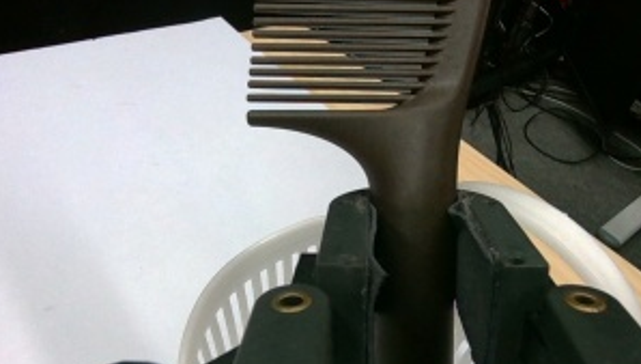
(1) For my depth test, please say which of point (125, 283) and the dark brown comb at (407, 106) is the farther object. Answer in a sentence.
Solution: Point (125, 283) is further.
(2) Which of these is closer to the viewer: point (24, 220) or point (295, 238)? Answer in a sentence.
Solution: The closer one is point (295, 238).
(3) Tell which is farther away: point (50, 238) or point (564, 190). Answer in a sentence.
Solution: Point (564, 190) is farther.
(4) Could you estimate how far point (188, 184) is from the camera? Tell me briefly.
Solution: Roughly 12.4 inches from the viewpoint.
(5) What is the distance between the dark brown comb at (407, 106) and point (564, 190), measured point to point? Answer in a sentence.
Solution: It comes to 58.7 inches.
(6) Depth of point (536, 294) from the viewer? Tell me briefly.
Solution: 2.6 inches.
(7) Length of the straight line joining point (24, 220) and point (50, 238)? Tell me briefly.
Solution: About 0.8 inches apart.
